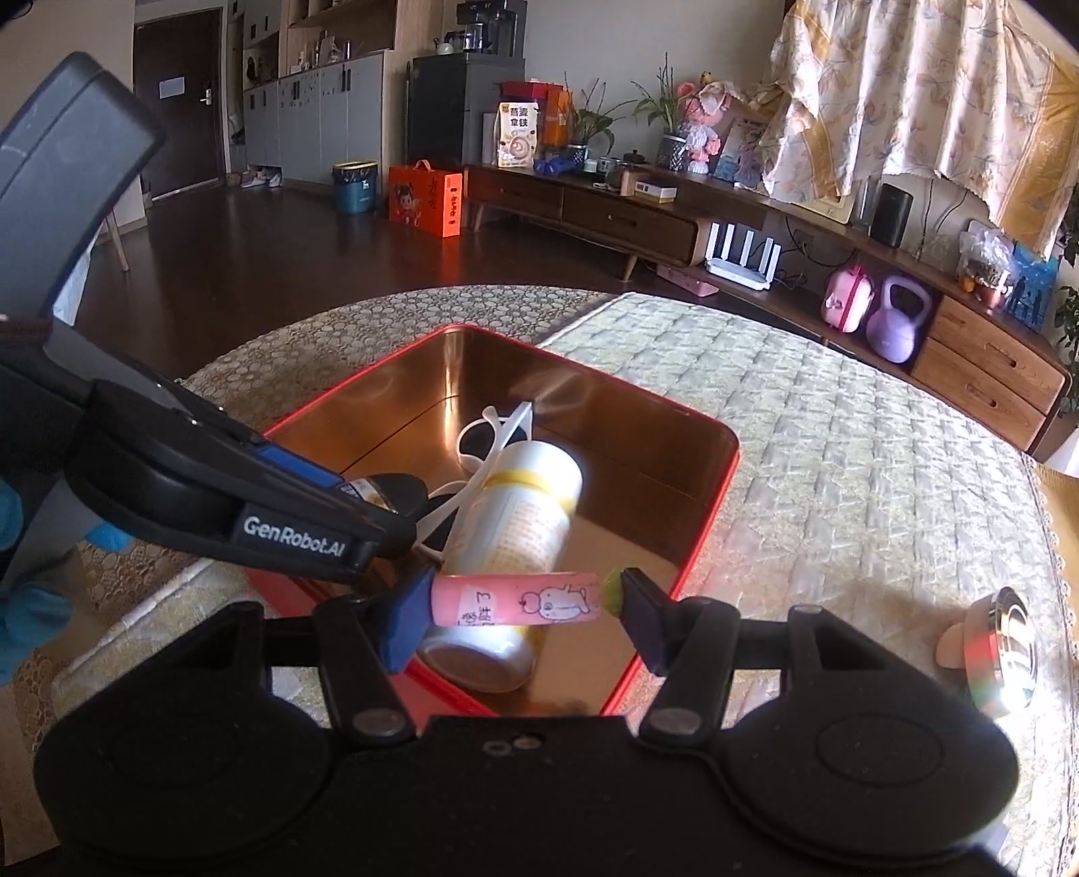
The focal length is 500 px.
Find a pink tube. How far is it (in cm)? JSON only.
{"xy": [552, 598], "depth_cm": 13.7}
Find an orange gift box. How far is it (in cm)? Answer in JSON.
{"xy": [425, 196], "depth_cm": 209.5}
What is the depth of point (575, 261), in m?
1.96
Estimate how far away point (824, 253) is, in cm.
150.8
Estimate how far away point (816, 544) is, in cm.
26.5
